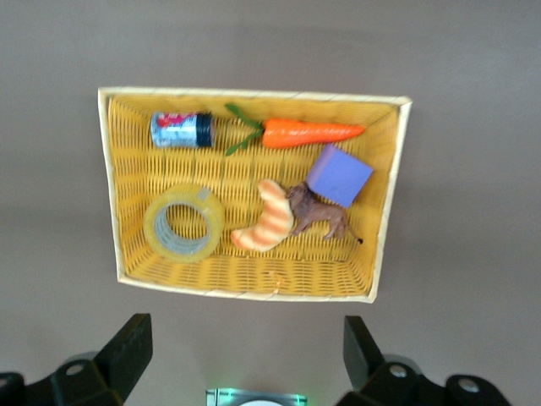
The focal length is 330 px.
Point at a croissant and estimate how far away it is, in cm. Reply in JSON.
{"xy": [273, 227], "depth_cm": 48.2}
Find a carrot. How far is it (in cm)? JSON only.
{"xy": [281, 133], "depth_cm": 44.1}
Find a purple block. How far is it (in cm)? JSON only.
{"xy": [336, 177], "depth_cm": 43.0}
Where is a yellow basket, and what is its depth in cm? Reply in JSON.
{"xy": [308, 268], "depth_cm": 51.4}
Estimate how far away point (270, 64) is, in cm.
45.1
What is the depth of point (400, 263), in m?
0.53
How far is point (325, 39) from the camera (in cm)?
44.0
